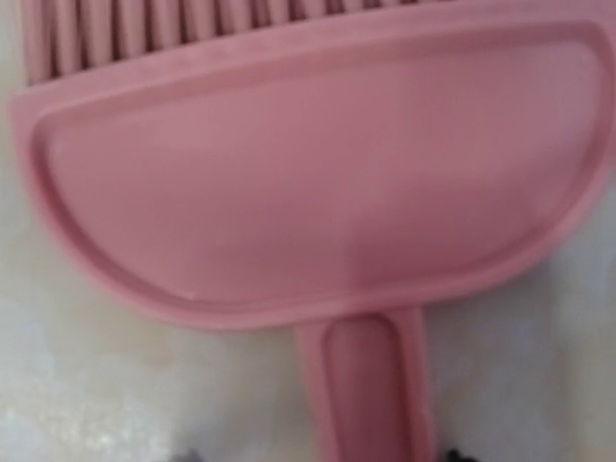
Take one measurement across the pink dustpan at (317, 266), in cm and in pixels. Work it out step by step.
Real size ≈ 8.0 cm
Edges: (313, 21), (320, 443)
Apparent size = √((320 − 313)² + (443 − 21)²) = 422 px
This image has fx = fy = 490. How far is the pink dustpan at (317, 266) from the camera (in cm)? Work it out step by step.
Depth = focal length × real size ÷ apparent size = 490 × 8.0 ÷ 422 = 9.3 cm
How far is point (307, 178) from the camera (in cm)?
8.7
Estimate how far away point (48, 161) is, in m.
0.088
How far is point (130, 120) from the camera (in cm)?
8.7
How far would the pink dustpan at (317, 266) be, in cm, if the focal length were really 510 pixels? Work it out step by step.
Depth = focal length × real size ÷ apparent size = 510 × 8.0 ÷ 422 = 9.7 cm
